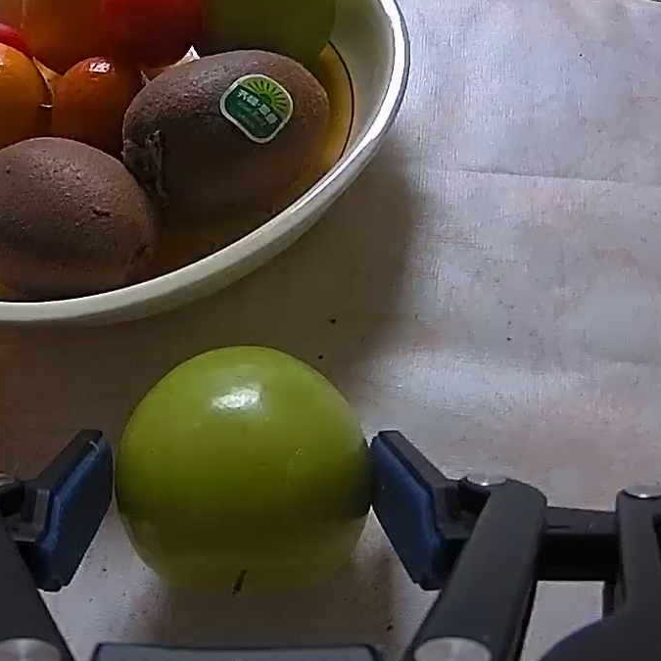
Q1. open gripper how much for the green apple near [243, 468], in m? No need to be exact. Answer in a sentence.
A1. The width across the green apple near [243, 468] works out to 0.05 m.

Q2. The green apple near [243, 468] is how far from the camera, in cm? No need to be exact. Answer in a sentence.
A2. From the viewpoint of this photo, the green apple near [243, 468] is 12 cm away.

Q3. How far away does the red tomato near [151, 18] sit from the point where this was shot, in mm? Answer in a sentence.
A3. From where the picture was taken, the red tomato near [151, 18] is about 223 mm away.

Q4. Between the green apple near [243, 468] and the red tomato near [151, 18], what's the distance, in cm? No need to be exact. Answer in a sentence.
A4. In the real scene, the green apple near [243, 468] and the red tomato near [151, 18] are separated by 16 cm, point to point.

